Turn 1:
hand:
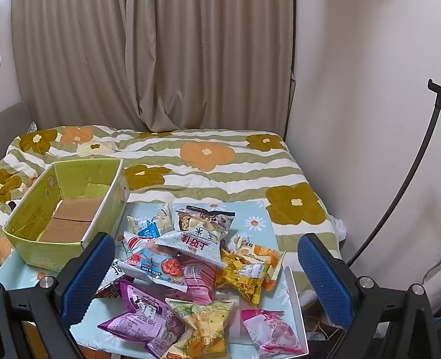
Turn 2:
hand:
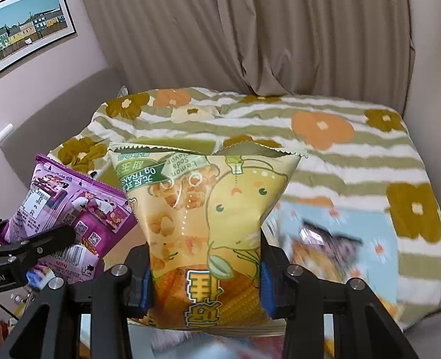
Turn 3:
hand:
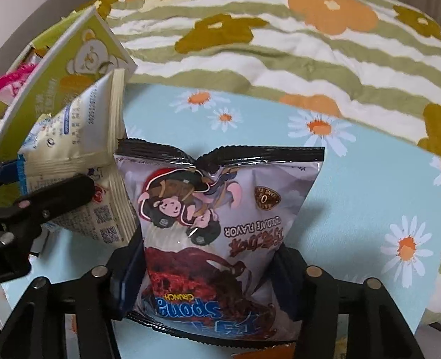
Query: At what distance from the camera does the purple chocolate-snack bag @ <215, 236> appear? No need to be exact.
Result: around 86 mm
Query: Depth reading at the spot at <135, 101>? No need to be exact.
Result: around 249 mm
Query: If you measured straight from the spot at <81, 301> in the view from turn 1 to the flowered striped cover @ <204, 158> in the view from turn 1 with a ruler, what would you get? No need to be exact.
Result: around 1082 mm
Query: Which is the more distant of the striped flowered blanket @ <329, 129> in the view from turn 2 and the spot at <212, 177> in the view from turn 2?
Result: the striped flowered blanket @ <329, 129> in the view from turn 2
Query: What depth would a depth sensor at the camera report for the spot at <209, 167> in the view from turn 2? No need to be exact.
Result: around 97 mm
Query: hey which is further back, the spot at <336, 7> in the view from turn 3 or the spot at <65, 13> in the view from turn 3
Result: the spot at <65, 13> in the view from turn 3
